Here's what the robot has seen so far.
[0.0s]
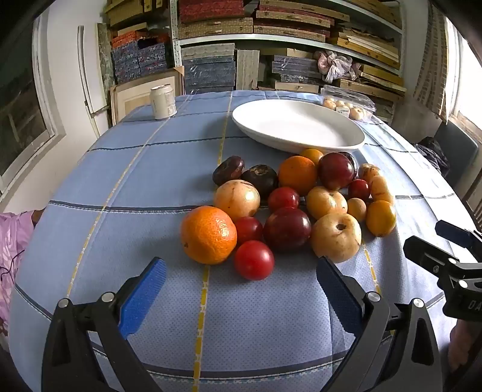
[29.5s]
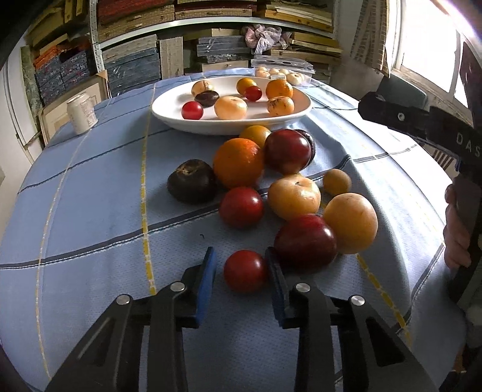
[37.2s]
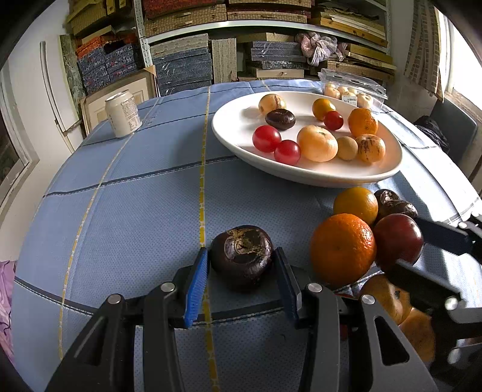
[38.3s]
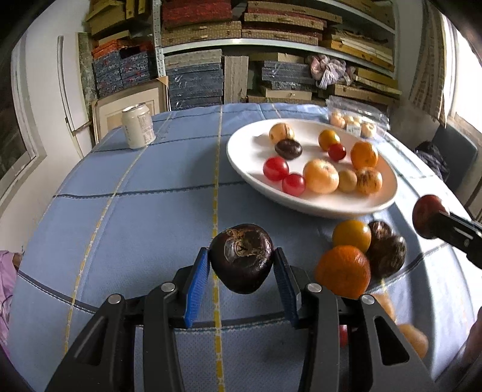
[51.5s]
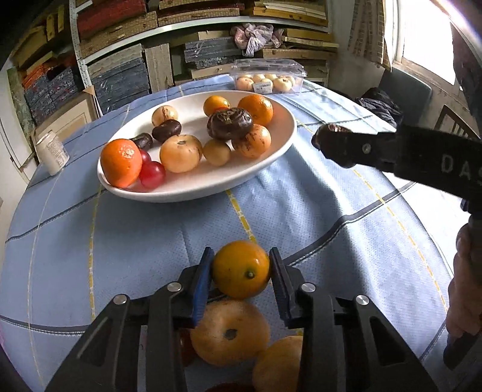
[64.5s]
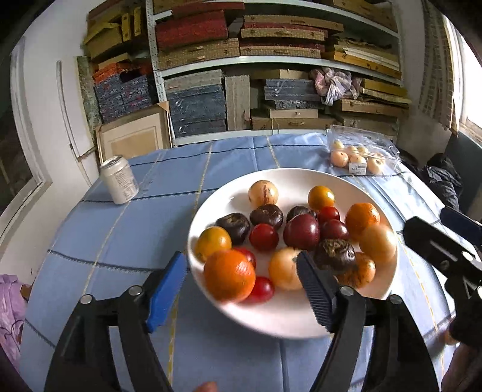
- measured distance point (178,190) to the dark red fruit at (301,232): 254 mm
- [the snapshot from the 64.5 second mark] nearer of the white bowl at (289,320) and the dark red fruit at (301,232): the white bowl
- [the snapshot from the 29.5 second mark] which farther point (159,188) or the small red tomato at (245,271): point (159,188)
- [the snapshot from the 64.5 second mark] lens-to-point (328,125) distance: 1159 mm
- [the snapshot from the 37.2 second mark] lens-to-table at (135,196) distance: 184 mm
